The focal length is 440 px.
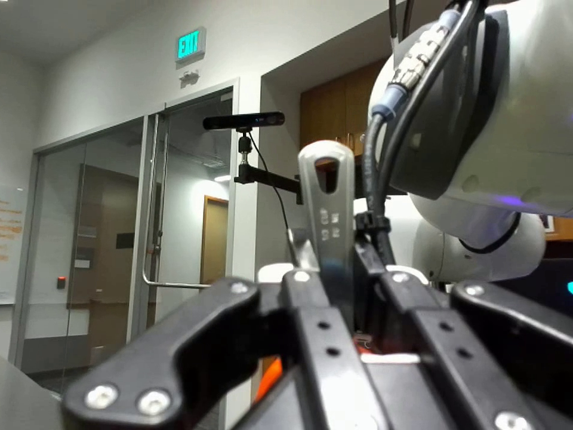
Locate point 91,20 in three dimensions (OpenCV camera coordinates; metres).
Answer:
(-1.839, -1.836, 3.988)

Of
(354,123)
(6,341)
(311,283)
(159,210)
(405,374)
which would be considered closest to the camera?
(405,374)

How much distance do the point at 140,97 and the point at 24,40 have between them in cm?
172.2

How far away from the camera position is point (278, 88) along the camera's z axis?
9.644ft

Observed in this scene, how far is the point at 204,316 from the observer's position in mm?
106

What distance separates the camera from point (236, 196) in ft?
9.23

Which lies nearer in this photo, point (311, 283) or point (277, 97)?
point (311, 283)

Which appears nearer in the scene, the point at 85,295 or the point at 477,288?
the point at 477,288

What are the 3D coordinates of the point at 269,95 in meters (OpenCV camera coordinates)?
(-0.114, -0.777, 2.855)

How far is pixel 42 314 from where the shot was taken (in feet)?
14.06

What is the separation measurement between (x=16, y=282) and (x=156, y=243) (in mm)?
1848

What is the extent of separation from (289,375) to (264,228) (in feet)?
8.72

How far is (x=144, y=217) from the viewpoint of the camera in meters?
3.53

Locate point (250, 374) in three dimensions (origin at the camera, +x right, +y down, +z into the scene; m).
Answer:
(-0.010, 0.044, 0.121)

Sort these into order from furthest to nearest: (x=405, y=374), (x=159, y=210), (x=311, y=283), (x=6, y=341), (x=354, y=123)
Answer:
(x=6, y=341) > (x=159, y=210) > (x=354, y=123) > (x=311, y=283) > (x=405, y=374)

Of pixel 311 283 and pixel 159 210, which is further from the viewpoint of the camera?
pixel 159 210

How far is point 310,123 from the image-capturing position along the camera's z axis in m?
2.93

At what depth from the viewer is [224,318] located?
10.6 cm

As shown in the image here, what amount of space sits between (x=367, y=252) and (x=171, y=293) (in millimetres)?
3678

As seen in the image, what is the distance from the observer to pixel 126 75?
12.451 feet

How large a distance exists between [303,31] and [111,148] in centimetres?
251.7

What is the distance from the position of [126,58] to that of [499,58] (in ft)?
13.56

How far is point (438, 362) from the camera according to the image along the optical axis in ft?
0.30
